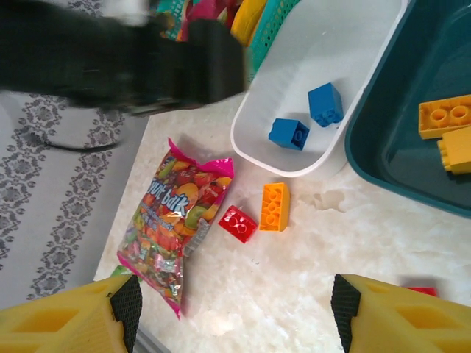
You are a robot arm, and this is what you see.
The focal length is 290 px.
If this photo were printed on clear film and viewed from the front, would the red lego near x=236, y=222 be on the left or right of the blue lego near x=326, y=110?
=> Left.
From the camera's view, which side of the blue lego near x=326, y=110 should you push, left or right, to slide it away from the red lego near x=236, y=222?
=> Left.
